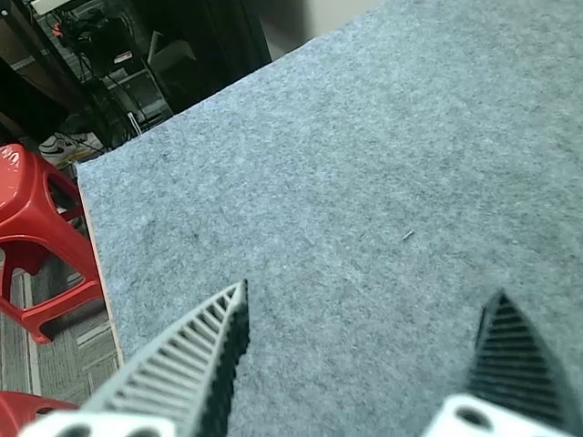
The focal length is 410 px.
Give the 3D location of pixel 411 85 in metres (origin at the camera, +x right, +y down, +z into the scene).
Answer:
(0.104, -0.114, 0.352)

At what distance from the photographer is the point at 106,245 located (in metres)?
0.334

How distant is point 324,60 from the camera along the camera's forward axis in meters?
0.407

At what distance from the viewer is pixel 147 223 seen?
0.336 m

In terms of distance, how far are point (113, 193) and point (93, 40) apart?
113.2 centimetres

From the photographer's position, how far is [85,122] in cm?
142.7

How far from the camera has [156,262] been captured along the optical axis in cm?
30.9

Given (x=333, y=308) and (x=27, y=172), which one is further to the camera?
(x=27, y=172)

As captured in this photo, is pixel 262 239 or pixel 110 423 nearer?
pixel 110 423

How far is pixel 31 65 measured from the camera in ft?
4.341

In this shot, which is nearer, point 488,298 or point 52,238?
point 488,298

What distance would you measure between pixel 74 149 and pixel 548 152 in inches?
58.82

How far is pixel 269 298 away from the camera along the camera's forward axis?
0.267 metres

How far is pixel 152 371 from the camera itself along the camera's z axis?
0.088 meters

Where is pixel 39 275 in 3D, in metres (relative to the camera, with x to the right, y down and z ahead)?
(-0.801, 0.181, 1.322)

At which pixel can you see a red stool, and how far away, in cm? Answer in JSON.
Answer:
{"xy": [37, 227], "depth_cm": 98.2}

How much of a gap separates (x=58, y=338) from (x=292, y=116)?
1.097m

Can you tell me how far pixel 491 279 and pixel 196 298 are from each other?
0.186 m
